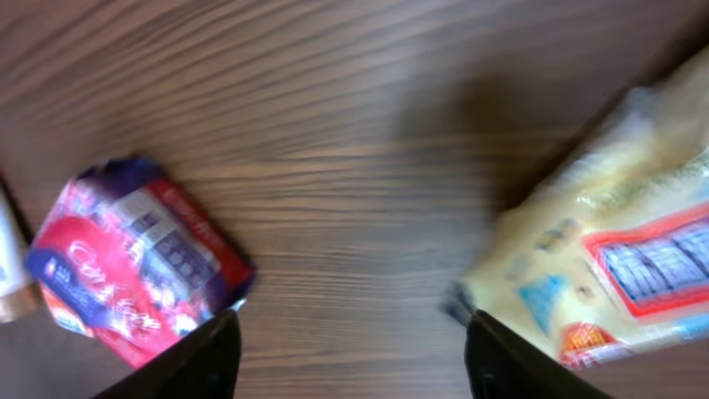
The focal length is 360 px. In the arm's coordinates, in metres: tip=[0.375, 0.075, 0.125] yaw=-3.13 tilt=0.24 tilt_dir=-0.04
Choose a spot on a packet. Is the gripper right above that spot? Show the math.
Packet: pixel (136, 267)
Spot straight below the gripper: (405, 168)
Offset right in the picture ~ -0.158 m
Offset up in the picture ~ -0.060 m
Picture right, in the arm's axes = (cos(yaw), sin(yaw)) = (cos(-3.13), sin(-3.13)) = (-1.000, -0.012)
Picture up, in the arm's axes = (-sin(yaw), cos(yaw)) = (0.012, -1.000)
Move = offset right * picture right + offset up * picture up = -0.158 * (-1.000, -0.012) + (-0.060) * (0.012, -1.000) = (0.157, 0.062) m
Goal = tip + move = (0.375, 0.075) + (0.157, 0.062) = (0.532, 0.137) m
Length of the move = sqrt(0.157**2 + 0.062**2) = 0.169 m
Lined up (within 0.02 m)? 0.169 >= 0.02, so no
